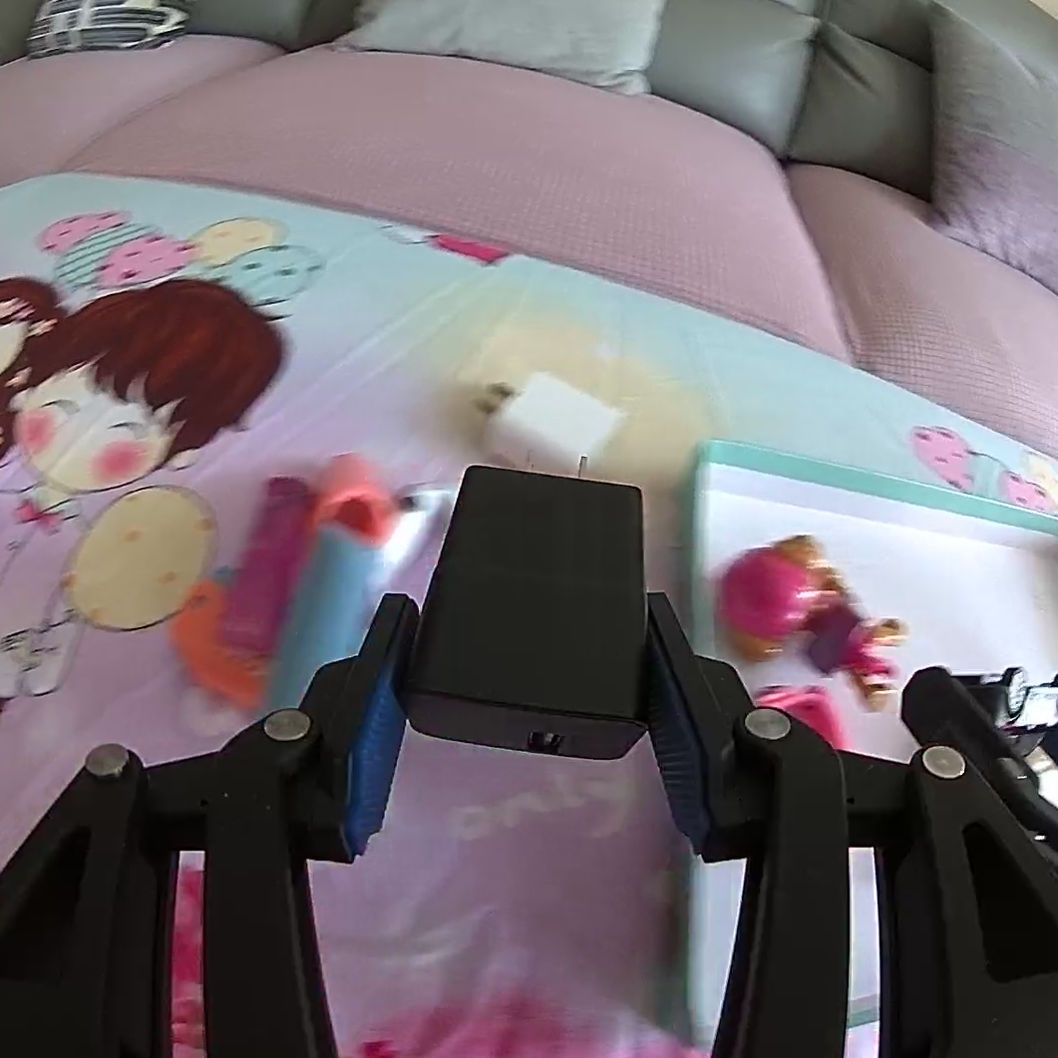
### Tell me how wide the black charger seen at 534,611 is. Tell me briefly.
The width across the black charger seen at 534,611 works out to 4.0 centimeters.

